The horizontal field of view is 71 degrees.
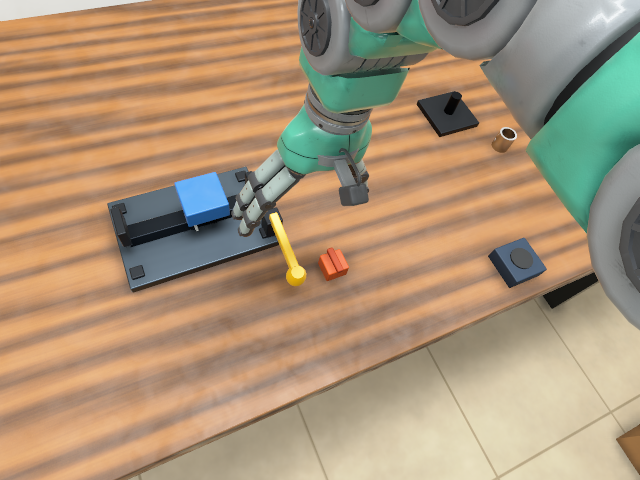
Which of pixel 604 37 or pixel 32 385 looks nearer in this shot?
pixel 604 37

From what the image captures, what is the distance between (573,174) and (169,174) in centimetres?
65.9

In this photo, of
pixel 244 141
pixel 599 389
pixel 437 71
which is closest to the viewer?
pixel 244 141

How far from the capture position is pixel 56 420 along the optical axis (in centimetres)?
53.8

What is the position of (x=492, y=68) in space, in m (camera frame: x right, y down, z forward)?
(0.075, -0.074, 0.194)

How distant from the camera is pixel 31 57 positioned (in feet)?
2.666

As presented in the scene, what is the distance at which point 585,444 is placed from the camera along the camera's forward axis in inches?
56.72

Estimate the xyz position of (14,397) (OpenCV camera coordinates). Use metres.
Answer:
(-0.372, 0.192, 0.545)

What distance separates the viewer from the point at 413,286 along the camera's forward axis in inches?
26.96

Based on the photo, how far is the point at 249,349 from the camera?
0.608 m

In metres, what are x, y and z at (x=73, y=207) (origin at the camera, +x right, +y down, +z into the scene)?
(-0.373, -0.049, 0.678)

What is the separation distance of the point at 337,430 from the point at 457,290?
0.859 m

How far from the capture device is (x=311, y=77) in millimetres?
356

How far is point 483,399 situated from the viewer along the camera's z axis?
147.0 cm

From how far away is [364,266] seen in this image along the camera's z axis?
0.691m

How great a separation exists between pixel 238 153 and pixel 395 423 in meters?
1.031

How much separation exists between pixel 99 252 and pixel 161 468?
0.886m

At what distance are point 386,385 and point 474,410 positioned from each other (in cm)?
29.5

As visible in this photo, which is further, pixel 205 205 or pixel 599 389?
pixel 599 389

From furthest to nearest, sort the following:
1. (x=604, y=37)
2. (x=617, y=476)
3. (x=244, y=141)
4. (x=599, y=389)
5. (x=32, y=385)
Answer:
(x=599, y=389) > (x=617, y=476) > (x=244, y=141) > (x=32, y=385) > (x=604, y=37)

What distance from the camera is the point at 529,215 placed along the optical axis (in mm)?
780

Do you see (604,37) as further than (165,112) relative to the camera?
No

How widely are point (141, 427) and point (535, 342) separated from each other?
4.729 feet
